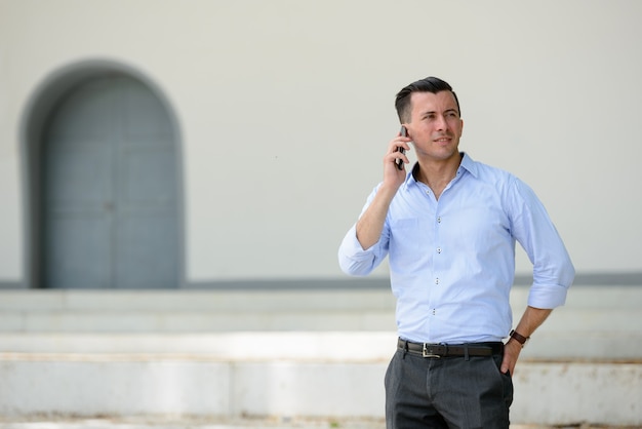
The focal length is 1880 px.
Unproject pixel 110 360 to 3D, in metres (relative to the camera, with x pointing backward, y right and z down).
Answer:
(-11.46, -1.28, 0.89)

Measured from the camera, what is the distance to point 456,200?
5703 mm

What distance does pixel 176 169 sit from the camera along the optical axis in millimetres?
17625

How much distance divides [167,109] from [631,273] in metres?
4.66

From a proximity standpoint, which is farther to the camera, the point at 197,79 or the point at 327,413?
the point at 197,79

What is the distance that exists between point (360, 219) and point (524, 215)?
1.62 ft

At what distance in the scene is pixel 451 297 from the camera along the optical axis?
5.61 m

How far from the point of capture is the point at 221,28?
16.5 meters

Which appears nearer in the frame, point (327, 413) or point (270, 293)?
point (327, 413)

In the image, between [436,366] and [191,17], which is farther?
[191,17]

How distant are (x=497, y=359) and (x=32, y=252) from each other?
12.6 m

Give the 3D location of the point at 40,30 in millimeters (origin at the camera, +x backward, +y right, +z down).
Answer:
(-17328, -2582, -1695)

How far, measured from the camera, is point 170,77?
658 inches

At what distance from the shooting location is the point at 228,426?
10.7 metres

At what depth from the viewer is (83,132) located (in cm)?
1816

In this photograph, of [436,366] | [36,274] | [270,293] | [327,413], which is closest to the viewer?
[436,366]

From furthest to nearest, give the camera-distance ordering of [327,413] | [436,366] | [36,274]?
[36,274] > [327,413] > [436,366]

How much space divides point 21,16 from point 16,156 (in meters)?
1.30

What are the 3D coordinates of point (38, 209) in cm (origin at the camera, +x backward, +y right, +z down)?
(-1811, -272, -4)

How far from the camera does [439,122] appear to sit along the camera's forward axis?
5633 mm

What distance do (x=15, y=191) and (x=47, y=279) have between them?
1030 mm

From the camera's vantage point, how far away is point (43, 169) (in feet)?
59.9

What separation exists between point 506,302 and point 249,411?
556 cm
